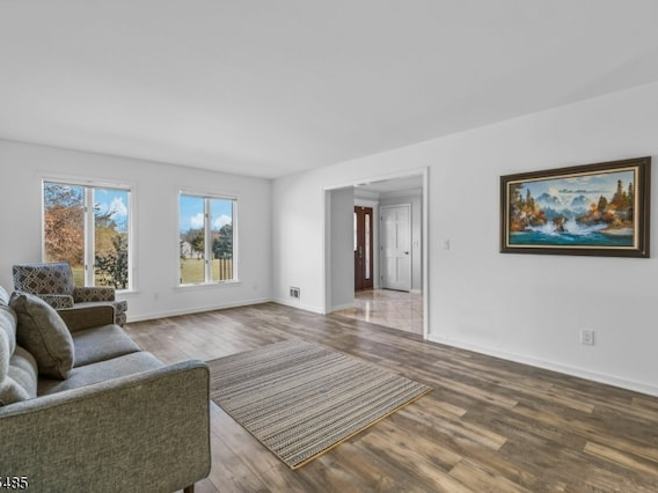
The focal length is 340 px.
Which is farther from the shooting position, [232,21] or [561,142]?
[561,142]

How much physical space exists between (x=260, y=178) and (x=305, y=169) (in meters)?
1.13

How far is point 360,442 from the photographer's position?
2015 millimetres

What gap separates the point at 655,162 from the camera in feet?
8.31

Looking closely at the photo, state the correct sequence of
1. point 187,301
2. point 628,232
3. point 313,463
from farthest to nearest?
point 187,301, point 628,232, point 313,463

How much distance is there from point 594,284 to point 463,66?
2111mm

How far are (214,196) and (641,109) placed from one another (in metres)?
5.45

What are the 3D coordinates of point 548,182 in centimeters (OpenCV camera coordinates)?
(201, -59, 305)

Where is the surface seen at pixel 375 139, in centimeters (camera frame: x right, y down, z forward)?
(56, -127, 397)

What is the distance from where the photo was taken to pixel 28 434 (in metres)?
1.08

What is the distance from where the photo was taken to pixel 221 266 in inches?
235

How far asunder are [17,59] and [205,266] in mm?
3855

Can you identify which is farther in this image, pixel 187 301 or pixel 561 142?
pixel 187 301

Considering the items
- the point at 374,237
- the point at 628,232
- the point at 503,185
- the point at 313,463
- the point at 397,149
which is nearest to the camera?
the point at 313,463

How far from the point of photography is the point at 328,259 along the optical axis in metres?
5.48

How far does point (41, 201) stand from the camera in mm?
4283

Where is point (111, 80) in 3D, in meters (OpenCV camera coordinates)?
(-1.61, -1.24, 2.53)

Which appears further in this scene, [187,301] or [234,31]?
[187,301]

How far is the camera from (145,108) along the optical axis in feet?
10.0

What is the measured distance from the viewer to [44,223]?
4382 mm

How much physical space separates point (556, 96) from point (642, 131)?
68 cm

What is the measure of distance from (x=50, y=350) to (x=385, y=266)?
24.2 feet

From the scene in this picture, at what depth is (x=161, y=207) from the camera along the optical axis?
5202 millimetres
